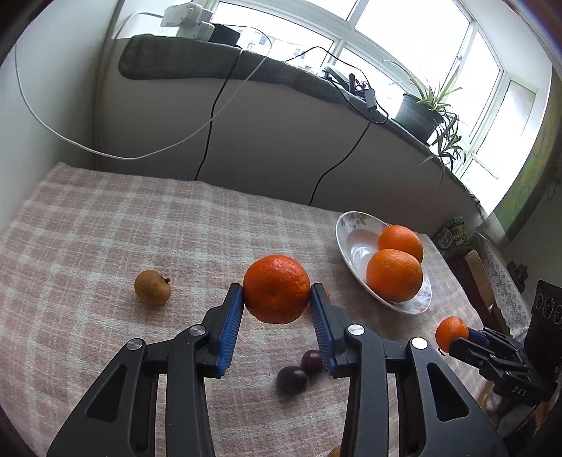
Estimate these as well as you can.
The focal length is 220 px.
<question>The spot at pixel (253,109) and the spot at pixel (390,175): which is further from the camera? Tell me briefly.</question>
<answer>The spot at pixel (390,175) is farther.</answer>
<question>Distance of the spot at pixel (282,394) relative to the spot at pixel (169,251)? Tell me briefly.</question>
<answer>Straight line: 6 inches.</answer>
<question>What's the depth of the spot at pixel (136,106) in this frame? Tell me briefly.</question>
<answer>Roughly 11 inches from the viewpoint.</answer>
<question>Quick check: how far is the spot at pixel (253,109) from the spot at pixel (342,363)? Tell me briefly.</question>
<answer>Just about 15 inches.</answer>
